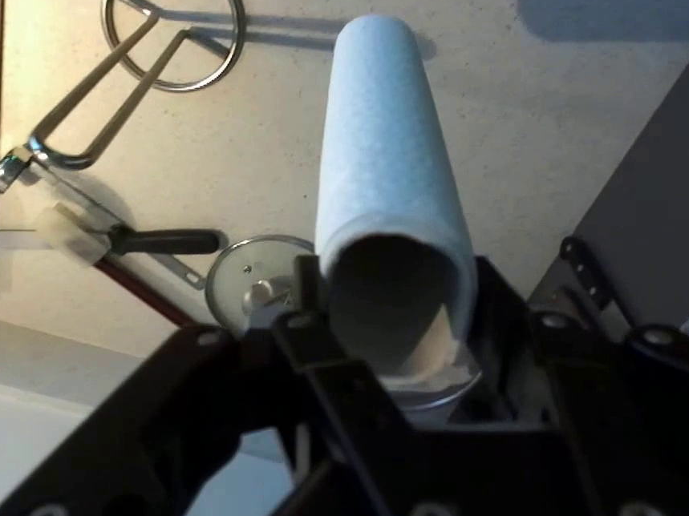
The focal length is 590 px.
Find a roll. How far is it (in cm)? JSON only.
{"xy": [390, 129], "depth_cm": 18.9}
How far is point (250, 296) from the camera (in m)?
0.729
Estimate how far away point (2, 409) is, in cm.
70.6
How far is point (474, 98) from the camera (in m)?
0.597
